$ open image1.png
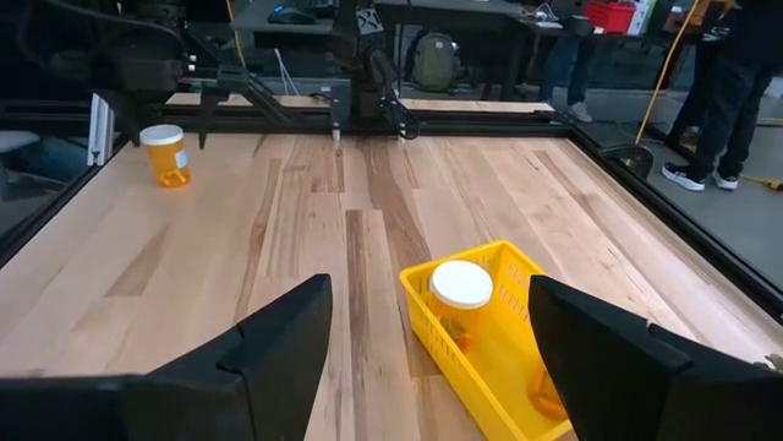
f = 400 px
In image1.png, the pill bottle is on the left.
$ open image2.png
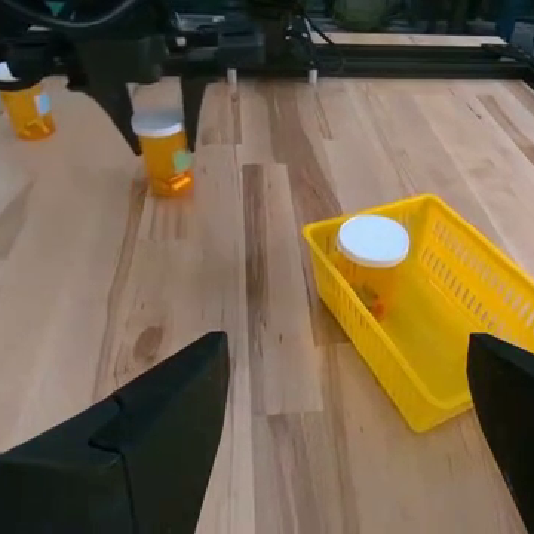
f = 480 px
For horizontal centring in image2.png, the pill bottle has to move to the right.
